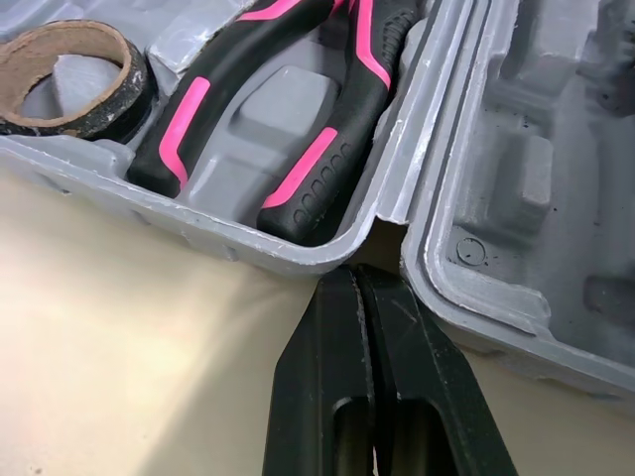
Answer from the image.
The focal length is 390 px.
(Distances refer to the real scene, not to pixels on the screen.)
Could you work out the distance between pixel 123,330 and pixel 264,161? Answer in a sentence.
It's about 54 mm.
How far does the camera sit from pixel 556,68? Tell me briefly.
About 118 mm.
Pixel 264,161 vs pixel 275,257: is the first one farther from the camera?
Yes.
Estimate the distance from the camera to pixel 367,267. Tell me briefly.
Approximately 86 mm.
pixel 71,229 further than 50 mm from cam
Yes.
How much more distant from the viewpoint is pixel 123,330 than pixel 335,362? Tell me briefly.
About 32 mm.
